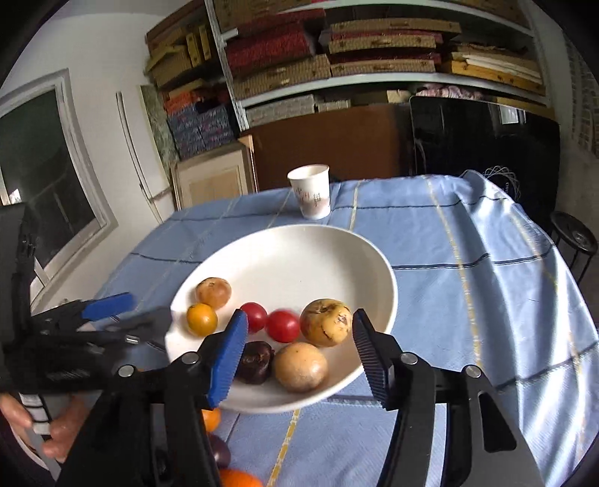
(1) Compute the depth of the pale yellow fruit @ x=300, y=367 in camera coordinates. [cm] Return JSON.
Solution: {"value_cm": 16.0}
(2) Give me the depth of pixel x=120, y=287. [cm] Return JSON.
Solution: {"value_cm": 37.4}
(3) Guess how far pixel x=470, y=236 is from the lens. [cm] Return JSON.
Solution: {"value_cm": 27.1}
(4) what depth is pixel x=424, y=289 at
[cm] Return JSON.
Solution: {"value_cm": 23.4}
